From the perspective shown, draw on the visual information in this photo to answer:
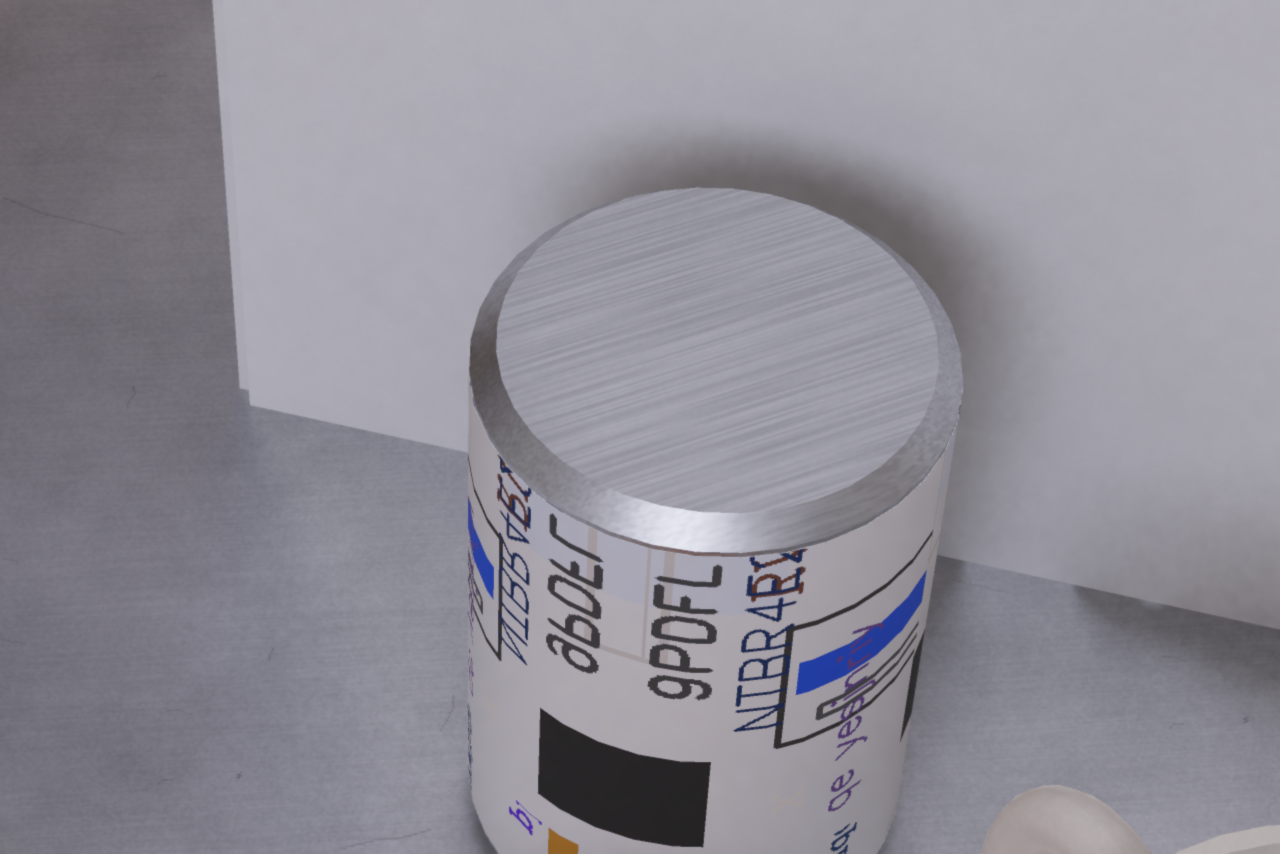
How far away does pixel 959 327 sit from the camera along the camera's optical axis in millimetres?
598

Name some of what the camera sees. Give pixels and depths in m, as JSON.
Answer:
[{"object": "can", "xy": [701, 529], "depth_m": 0.503}]

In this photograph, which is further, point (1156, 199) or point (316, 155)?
point (316, 155)

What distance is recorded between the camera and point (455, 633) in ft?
2.05

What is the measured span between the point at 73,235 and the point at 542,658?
0.19m

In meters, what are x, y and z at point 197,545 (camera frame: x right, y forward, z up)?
(-0.080, 0.637, -0.021)

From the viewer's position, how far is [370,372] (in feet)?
2.12

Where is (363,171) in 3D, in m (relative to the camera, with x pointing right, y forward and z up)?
(-0.048, 0.606, 0.044)

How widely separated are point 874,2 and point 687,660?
0.11m

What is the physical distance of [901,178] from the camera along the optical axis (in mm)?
576

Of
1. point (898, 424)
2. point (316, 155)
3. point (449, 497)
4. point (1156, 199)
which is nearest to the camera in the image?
point (898, 424)

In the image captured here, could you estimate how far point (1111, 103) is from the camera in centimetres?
55.3

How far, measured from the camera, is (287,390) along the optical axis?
0.65 metres

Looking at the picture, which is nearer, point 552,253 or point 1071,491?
point 552,253

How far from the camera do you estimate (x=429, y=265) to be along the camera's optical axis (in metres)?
0.62

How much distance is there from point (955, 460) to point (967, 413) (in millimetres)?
13

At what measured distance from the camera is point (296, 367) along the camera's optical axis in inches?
25.54

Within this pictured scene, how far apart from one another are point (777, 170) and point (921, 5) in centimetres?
4.6
